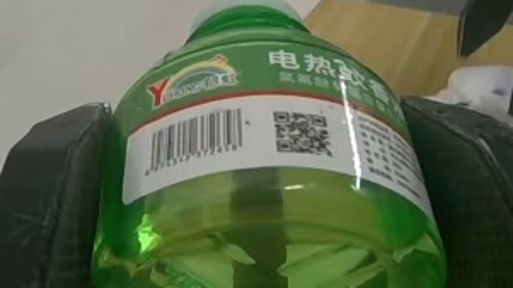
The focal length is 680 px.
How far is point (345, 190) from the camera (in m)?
0.072
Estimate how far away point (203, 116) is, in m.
0.079
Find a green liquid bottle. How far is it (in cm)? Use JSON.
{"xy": [266, 241], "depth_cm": 7.3}
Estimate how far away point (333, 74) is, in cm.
8.4
